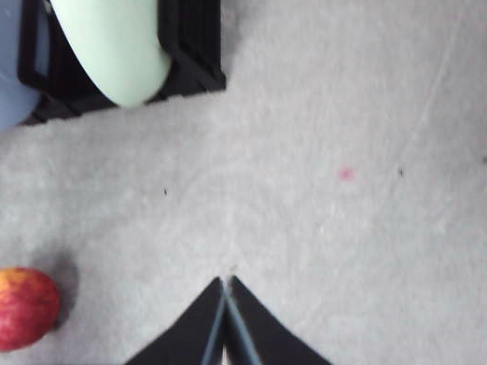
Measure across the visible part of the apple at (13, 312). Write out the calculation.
True size ≈ 7.2 cm
Endpoints: (13, 267), (13, 350)
Size in pixels = 350 − 267 = 83 px
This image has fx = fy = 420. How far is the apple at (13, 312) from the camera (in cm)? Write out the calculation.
Depth = focal length × true size / size in pixels = 420 × 7.2 / 83 = 36.4 cm
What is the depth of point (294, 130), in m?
0.332
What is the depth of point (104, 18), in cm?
24.0
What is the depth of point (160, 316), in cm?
36.3
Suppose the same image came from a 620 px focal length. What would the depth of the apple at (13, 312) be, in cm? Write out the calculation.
Depth = focal length × true size / size in pixels = 620 × 7.2 / 83 = 53.8 cm
